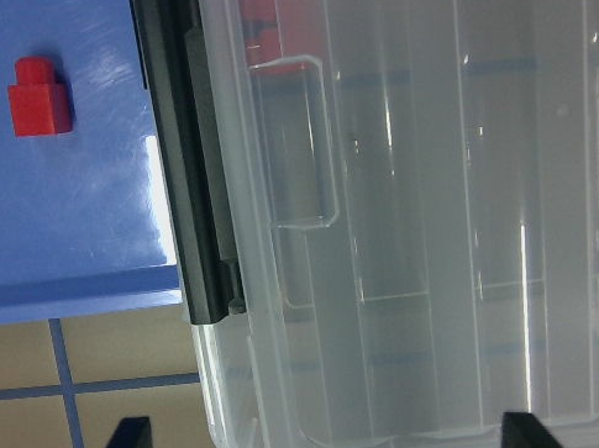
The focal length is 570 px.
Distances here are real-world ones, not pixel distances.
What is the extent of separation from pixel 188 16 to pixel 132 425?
7.66 inches

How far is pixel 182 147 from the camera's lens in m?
0.274

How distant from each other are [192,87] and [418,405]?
204 millimetres

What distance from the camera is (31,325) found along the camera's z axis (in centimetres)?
47.7

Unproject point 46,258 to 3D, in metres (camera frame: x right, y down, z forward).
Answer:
(-0.208, 0.028, 0.463)

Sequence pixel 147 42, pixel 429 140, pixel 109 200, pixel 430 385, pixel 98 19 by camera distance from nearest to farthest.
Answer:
pixel 147 42, pixel 429 140, pixel 430 385, pixel 98 19, pixel 109 200

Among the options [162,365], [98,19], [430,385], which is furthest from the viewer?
[162,365]

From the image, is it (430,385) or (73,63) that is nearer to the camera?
(430,385)

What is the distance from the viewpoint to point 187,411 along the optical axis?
1.639 feet

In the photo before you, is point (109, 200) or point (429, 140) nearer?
point (429, 140)

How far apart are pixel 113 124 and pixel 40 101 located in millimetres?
55

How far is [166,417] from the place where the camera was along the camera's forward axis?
500 mm

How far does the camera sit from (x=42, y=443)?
0.503 m

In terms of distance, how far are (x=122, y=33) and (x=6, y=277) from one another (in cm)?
22.0

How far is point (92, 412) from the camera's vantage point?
0.497 meters

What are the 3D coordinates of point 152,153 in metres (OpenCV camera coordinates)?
(-0.116, -0.055, 0.446)

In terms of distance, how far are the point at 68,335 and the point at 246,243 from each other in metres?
0.273

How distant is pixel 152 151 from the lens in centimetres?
44.6

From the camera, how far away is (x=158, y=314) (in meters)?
0.478

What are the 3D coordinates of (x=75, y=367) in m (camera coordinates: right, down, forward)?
(-0.192, 0.123, 0.487)

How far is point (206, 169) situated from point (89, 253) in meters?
0.227

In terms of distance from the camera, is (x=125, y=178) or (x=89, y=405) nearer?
(x=125, y=178)

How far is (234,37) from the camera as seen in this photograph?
26.5cm
